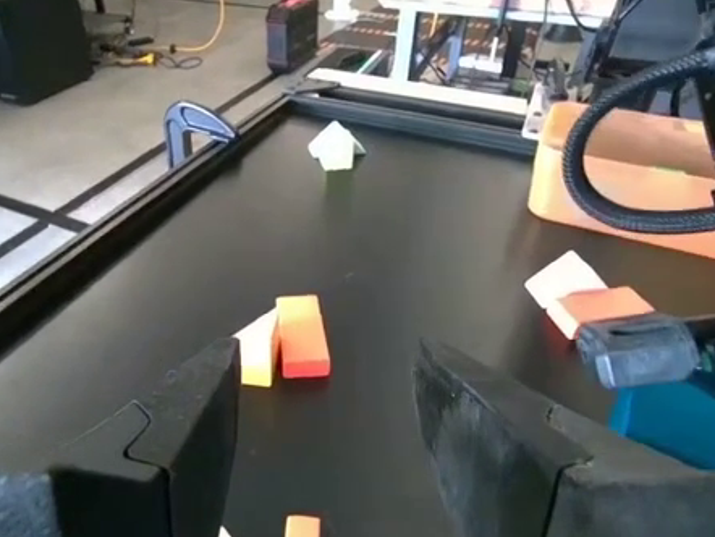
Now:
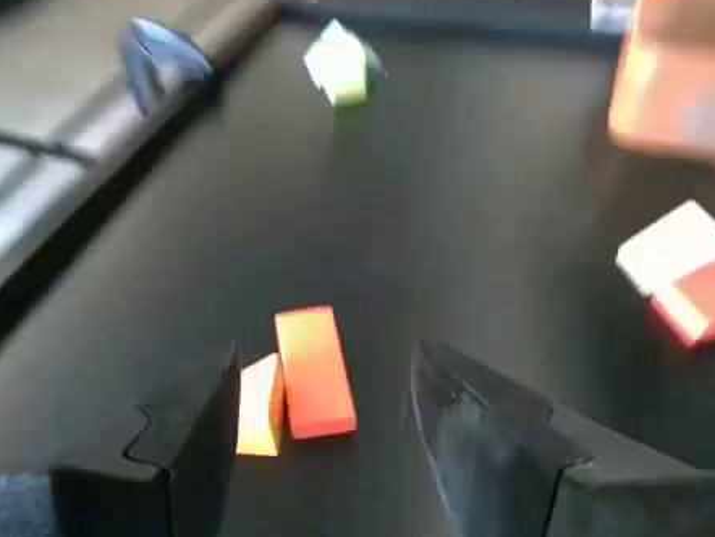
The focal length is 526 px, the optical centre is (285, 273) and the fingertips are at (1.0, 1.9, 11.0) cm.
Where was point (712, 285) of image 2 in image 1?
[582, 302]
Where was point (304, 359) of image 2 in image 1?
[295, 324]
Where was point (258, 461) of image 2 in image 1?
[256, 393]
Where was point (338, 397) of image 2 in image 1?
[319, 349]
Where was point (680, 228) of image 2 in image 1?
[563, 268]
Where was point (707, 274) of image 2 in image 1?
[579, 296]
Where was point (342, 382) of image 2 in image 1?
[322, 340]
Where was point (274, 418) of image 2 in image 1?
[271, 358]
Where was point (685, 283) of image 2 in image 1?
[564, 300]
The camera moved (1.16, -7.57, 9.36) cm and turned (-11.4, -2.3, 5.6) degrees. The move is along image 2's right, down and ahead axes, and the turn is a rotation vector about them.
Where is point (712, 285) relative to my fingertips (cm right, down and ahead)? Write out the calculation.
Same point in image 1: (582, 302)
Lens distortion: small
With the camera's turn undone = (582, 302) rotated by (11.4, 2.3, -5.6) degrees = (611, 165)
Parallax in y = 165 - 285 = -120 px
Pixels from centre = 165 - 273 = -108 px
Depth = (focal length * move down - pixels from centre * move ahead) / parallax = (526 * (-7.57) - (-108) * 9.36) / (-120) = (-3981.82 - (-1010.88)) / (-120) = -2970.94 / (-120) = 24.8 cm
Right of the camera: about 20.4 cm
Down from the camera: about 0.6 cm
From the fingertips = (right, down, depth) - fingertips = (20.4, 0.6, 24.8) - (1.0, 1.9, 11.0) = (19.4, -1.3, 13.8) cm
Between the fingers? no
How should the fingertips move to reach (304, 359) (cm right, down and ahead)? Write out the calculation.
Same point in image 1: (295, 324)
Lens distortion: small
With the camera's turn undone = (295, 324) rotated by (11.4, 2.3, -5.6) degrees = (316, 217)
Parallax in y = 217 - 359 = -142 px
Pixels from centre = 217 - 273 = -56 px
Depth = (focal length * move down - pixels from centre * move ahead) / parallax = (526 * (-7.57) - (-56) * 9.36) / (-142) = (-3981.82 - (-524.16)) / (-142) = -3457.66 / (-142) = 24.3 cm
Right of the camera = (x - centre x) * depth / focal length = (304 - 285) * 24.3 / 526 = 0.9 cm
Down from the camera = (y - centre y) * depth / focal length = (359 - 273) * 24.3 / 526 = 4.0 cm
From the fingertips = (right, down, depth) - fingertips = (0.9, 4.0, 24.3) - (1.0, 1.9, 11.0) = (-0.1, 2.1, 13.3) cm
Between the fingers? no
